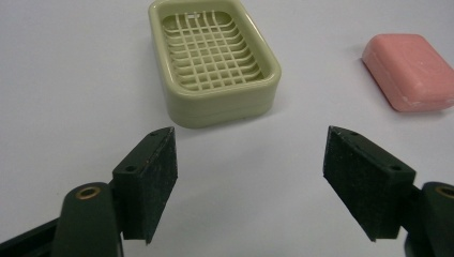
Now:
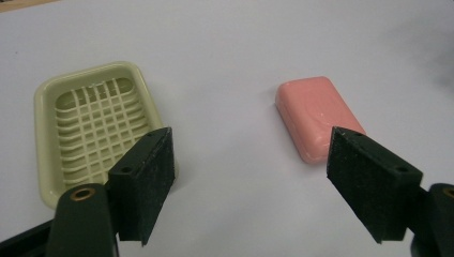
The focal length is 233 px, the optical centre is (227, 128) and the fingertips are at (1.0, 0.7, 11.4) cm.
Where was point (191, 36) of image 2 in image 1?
out of view
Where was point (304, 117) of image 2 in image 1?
[402, 64]
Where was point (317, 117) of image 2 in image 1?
[416, 65]
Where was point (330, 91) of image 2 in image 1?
[426, 46]
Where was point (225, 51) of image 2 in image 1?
[308, 11]
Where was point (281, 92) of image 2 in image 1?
[373, 43]
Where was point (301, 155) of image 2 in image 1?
[392, 104]
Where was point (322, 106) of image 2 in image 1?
[421, 57]
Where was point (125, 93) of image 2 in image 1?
[223, 26]
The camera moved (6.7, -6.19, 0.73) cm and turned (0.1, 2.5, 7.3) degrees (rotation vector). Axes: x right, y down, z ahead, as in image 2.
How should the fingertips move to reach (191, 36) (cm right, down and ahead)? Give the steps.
Same point in image 1: out of view, so can't triangulate
Depth by eye ≈ 28.4 cm
Right of the camera = (x - centre x) · depth / focal length = (191 - 227) · 28.4 / 233 = -4.4 cm
Down from the camera = (y - centre y) · depth / focal length = (36 - 128) · 28.4 / 233 = -11.2 cm
From the fingertips = (right, down, depth) - fingertips = (-4.4, -11.2, 28.4) - (1.0, 0.7, 11.4) = (-5.4, -11.9, 17.0) cm
Between the fingers? no
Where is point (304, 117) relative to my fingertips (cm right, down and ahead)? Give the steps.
Same point in image 1: (402, 64)
Lens distortion: small
With the camera's turn undone = (402, 64) rotated by (-0.1, -2.5, -7.3) degrees = (377, 46)
Parallax in x = 377 - 304 = 73 px
Pixels from centre = 377 - 227 = 150 px
Depth = (focal length · move right - pixels from centre · move ahead) / parallax = (233 · 6.7 - 150 · 0.73) / 73 = (1561.1 - 109.5) / 73 = 1451.6 / 73 = 19.9 cm
Right of the camera = (x - centre x) · depth / focal length = (304 - 227) · 19.9 / 233 = 6.6 cm
Down from the camera = (y - centre y) · depth / focal length = (117 - 128) · 19.9 / 233 = -0.9 cm
From the fingertips = (right, down, depth) - fingertips = (6.6, -0.9, 19.9) - (1.0, 0.7, 11.4) = (5.6, -1.6, 8.5) cm
Between the fingers? no
